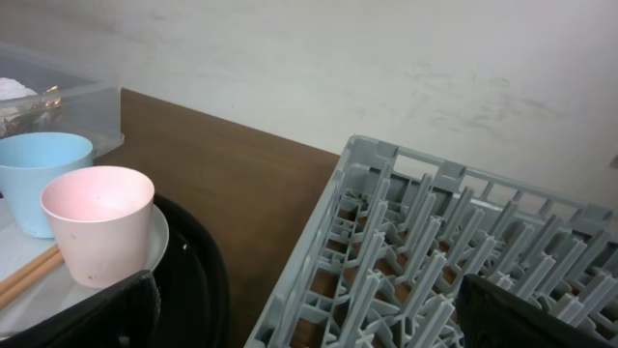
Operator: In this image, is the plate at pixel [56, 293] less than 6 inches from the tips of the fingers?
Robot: No.
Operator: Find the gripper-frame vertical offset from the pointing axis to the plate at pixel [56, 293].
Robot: Down by 5.0 inches.
